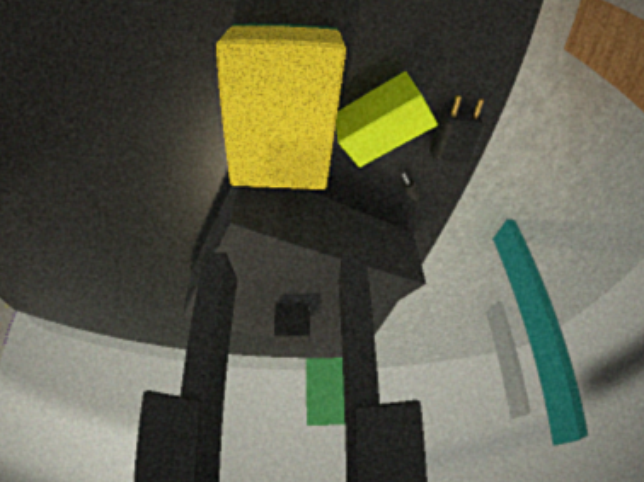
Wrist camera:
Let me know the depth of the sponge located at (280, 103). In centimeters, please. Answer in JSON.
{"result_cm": 15.8}

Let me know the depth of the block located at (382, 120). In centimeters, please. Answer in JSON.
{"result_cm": 17.1}

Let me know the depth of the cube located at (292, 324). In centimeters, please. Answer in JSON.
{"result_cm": 29.2}

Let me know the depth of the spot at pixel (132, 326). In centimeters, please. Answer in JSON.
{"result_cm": 55.8}

